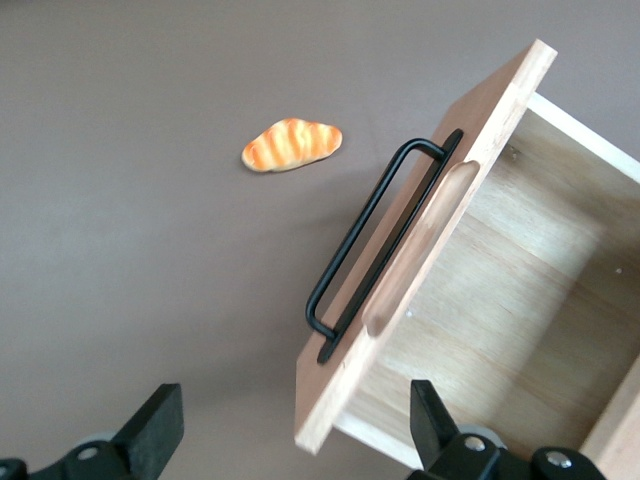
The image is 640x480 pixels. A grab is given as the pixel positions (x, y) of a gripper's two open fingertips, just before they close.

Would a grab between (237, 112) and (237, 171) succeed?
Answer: No

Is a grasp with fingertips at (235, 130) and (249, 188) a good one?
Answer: No

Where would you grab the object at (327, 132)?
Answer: [[282, 115], [300, 174]]

